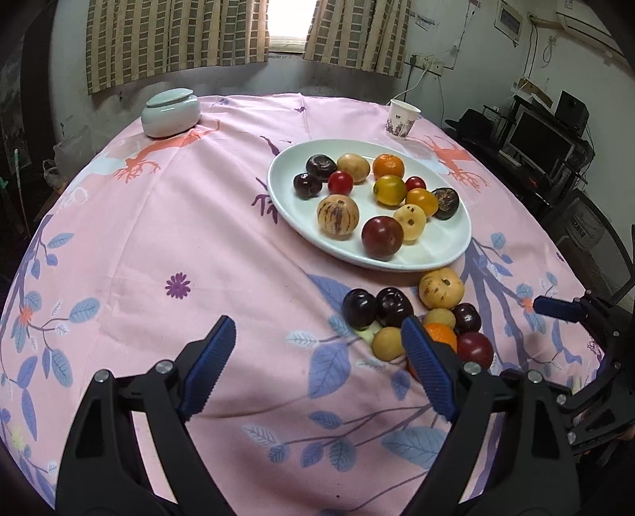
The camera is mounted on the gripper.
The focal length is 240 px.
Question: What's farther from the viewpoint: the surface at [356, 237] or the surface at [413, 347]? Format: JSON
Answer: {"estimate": "surface at [356, 237]"}

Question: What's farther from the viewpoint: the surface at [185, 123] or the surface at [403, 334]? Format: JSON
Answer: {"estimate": "surface at [185, 123]"}

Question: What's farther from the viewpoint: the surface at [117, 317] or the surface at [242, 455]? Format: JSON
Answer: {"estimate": "surface at [117, 317]"}

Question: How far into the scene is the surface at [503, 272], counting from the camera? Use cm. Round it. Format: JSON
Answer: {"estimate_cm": 26}

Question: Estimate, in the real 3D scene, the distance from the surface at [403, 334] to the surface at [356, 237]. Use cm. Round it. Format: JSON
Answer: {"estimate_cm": 15}

